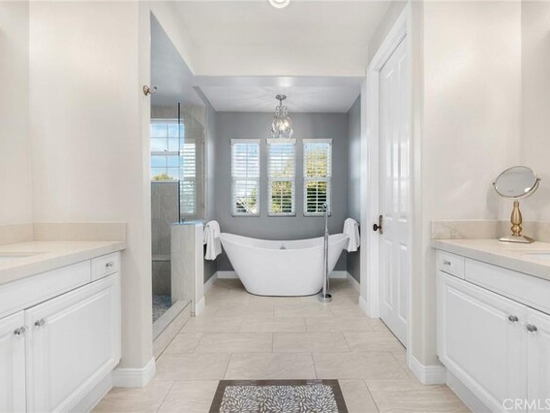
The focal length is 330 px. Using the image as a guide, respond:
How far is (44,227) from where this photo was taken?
6.88 feet

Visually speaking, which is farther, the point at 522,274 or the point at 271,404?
the point at 271,404

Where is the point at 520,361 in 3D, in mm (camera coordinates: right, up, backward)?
(1019, -641, -1371)

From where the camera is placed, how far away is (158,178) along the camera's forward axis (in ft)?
13.0

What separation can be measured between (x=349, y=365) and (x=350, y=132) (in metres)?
3.65

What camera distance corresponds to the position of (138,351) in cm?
209

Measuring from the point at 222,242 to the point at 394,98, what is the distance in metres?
2.63

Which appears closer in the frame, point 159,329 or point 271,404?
point 271,404

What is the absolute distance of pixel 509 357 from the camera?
143 cm

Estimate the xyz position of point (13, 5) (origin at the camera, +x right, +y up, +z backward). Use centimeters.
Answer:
(-151, 116, -195)

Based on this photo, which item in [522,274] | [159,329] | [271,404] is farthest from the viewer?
[159,329]

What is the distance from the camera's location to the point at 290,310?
360cm

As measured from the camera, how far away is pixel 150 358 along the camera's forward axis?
7.27 feet

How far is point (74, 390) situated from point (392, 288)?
240 cm

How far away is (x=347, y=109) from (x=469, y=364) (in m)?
4.07

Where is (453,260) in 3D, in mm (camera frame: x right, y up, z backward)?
(1021, -307, -1893)

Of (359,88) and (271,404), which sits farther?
(359,88)

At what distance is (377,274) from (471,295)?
162 centimetres

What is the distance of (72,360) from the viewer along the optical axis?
160 centimetres

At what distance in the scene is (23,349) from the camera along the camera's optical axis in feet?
4.30

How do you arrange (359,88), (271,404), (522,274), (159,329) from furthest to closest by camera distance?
(359,88) > (159,329) > (271,404) > (522,274)

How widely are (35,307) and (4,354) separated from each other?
0.19 m

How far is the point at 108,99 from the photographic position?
2.06 meters
